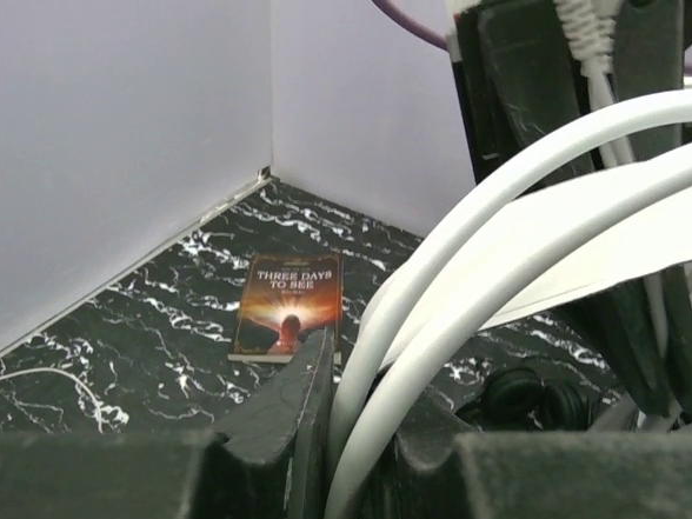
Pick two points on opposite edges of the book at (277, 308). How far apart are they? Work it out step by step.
True size ≈ 14.5 cm
Opposite edges: (239, 308), (341, 308)
Size in the image = 341 - 239 = 102 px
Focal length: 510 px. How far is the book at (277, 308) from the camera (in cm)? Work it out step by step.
Distance from the camera = focal length × true size / size in the image = 510 × 14.5 / 102 = 72.5 cm
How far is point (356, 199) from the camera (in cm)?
95.7
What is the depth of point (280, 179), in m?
1.02
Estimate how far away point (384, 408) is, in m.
0.08
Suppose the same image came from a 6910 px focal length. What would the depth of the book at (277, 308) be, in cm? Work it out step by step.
Distance from the camera = focal length × true size / size in the image = 6910 × 14.5 / 102 = 982.3 cm
